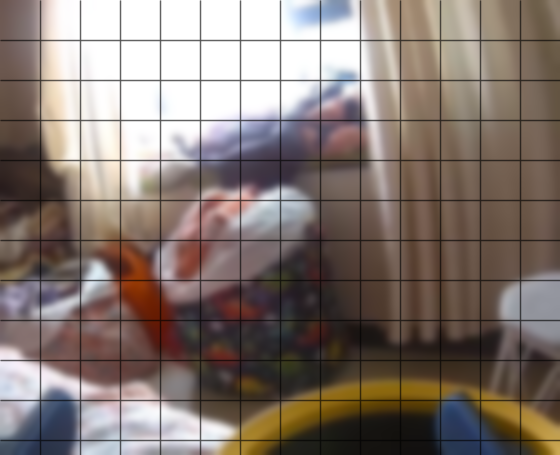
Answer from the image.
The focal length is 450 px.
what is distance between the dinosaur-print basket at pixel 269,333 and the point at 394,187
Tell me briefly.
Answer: About 0.55 meters, straight-line.
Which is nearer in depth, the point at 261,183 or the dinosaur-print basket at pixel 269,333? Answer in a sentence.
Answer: The dinosaur-print basket at pixel 269,333 is nearer.
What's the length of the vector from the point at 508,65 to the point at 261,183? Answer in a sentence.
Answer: It comes to 0.91 meters.
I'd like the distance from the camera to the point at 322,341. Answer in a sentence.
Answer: It's about 1.32 meters away.
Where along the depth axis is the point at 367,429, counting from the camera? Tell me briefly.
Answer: 0.36 meters.
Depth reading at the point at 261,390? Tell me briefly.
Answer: 1.29 meters.
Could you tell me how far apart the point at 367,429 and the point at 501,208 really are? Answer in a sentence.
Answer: That's roughly 1.05 meters.
